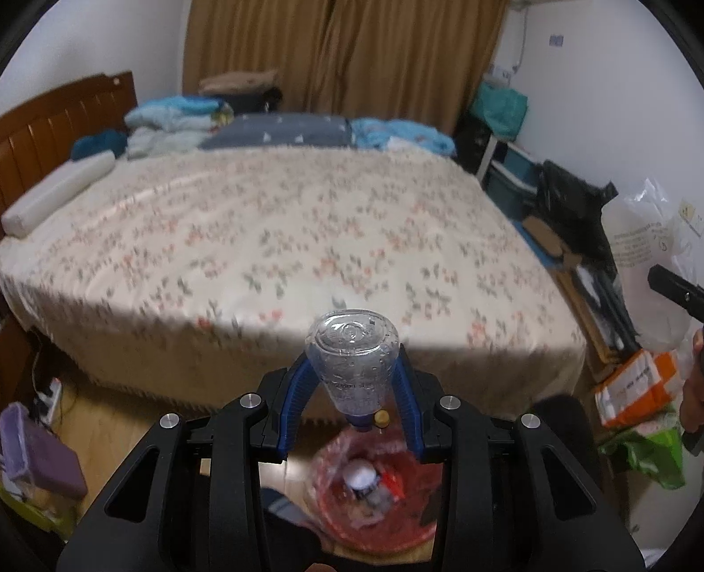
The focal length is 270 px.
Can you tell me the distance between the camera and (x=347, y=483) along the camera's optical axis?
551 millimetres

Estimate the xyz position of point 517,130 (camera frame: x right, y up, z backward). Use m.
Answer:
(1.305, 1.223, -1.601)

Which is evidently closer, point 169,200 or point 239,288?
point 239,288

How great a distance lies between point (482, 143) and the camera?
1.682 metres

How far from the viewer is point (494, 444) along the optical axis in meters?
0.061

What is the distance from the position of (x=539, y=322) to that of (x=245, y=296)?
53.3 cm

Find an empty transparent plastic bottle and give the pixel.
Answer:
(354, 359)

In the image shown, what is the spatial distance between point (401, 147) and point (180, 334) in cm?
104.4

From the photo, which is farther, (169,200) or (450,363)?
(169,200)

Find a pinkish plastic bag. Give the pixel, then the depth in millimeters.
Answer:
(375, 498), 552 millimeters

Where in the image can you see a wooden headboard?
[67, 126]

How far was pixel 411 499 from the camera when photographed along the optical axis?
538 mm

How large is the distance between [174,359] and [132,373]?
215 mm

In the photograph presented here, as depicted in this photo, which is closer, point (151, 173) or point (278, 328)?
point (278, 328)

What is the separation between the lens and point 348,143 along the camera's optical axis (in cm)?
102.4

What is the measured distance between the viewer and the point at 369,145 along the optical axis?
3.417ft

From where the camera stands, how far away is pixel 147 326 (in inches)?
13.89

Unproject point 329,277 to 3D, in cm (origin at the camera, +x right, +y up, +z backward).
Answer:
(-3.6, 1.4, -44.9)

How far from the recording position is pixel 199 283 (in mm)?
400

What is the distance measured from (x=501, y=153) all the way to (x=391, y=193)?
1.427 meters
